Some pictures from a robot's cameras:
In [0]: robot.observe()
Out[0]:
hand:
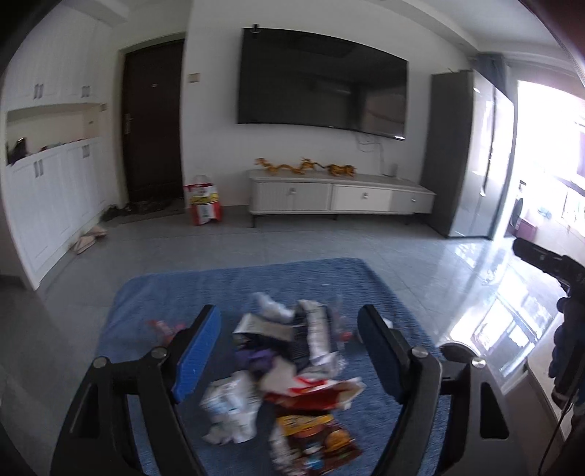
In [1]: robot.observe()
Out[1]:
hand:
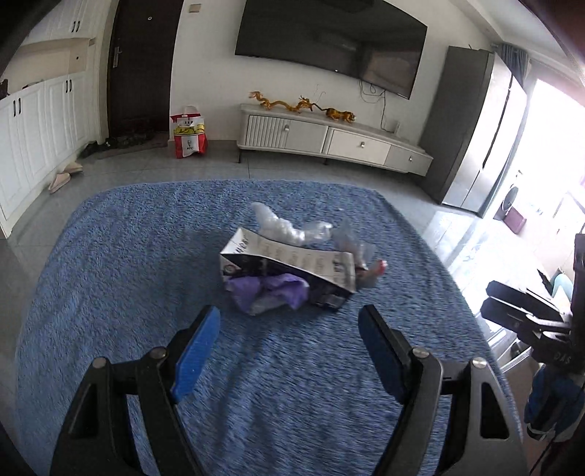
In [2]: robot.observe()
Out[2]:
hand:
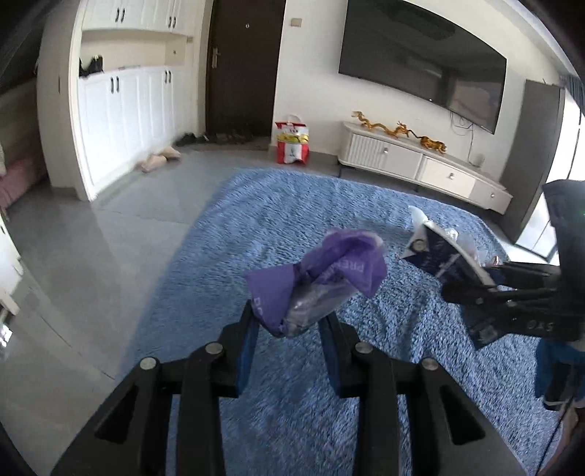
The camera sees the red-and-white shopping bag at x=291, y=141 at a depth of 1585 millimetres.
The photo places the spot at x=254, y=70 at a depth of 1840 millimetres.
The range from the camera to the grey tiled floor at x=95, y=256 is 831 millimetres.
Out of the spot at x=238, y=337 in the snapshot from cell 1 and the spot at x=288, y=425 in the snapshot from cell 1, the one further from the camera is the spot at x=238, y=337 in the snapshot from cell 1.
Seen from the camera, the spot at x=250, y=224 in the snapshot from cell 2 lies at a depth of 299 millimetres.
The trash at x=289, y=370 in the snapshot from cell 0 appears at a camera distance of 258 millimetres.
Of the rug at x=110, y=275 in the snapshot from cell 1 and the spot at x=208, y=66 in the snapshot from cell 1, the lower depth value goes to the rug at x=110, y=275 in the snapshot from cell 1.
